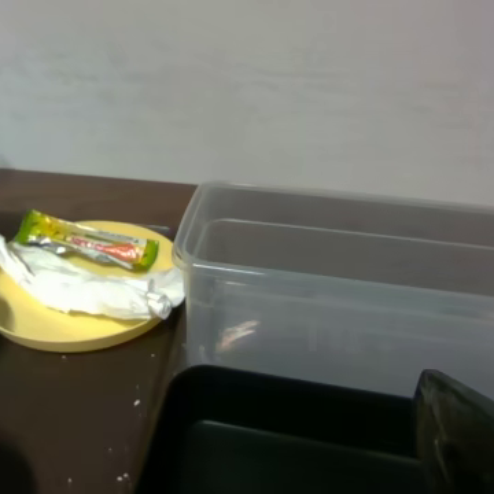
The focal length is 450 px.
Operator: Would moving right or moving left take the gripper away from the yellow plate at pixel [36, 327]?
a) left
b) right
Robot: b)
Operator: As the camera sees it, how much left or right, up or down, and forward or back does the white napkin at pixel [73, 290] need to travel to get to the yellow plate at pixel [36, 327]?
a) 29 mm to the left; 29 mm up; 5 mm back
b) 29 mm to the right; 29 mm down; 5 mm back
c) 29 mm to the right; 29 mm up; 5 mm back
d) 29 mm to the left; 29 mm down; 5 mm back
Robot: d)
